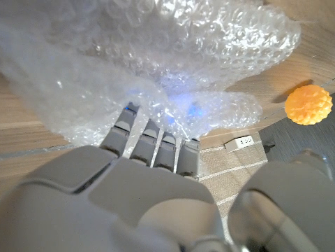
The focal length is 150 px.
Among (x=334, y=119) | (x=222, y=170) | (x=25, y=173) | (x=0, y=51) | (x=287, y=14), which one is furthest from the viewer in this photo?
(x=334, y=119)

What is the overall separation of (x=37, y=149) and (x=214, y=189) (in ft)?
2.058

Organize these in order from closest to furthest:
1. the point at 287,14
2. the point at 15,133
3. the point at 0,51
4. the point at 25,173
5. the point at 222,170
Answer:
the point at 0,51 < the point at 287,14 < the point at 15,133 < the point at 25,173 < the point at 222,170

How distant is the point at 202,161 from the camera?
695 millimetres

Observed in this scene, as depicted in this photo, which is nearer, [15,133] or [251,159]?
[15,133]

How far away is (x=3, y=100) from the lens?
13.7 cm

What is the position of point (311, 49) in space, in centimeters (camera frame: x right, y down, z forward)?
(20.9, -10.2, 21.6)

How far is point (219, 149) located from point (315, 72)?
51.6 centimetres

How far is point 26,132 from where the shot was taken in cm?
18.6

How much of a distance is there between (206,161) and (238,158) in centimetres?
22.2

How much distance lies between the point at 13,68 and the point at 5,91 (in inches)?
1.14

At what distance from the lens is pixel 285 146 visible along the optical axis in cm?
172.8

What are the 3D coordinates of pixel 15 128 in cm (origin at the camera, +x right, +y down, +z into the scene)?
(-15.9, 0.3, 17.4)

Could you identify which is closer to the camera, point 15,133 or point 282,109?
point 15,133

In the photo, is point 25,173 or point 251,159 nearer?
point 25,173

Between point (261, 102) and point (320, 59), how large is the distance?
12.5 centimetres

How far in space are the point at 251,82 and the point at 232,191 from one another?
0.595 meters

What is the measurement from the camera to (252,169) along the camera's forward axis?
81.7 cm

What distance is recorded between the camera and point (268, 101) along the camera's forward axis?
366 millimetres

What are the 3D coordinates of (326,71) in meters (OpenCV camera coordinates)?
(0.336, -0.106, 0.311)

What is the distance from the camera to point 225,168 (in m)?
0.737

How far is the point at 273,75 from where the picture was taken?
25.0 centimetres

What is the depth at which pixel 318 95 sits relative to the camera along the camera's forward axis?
305 millimetres
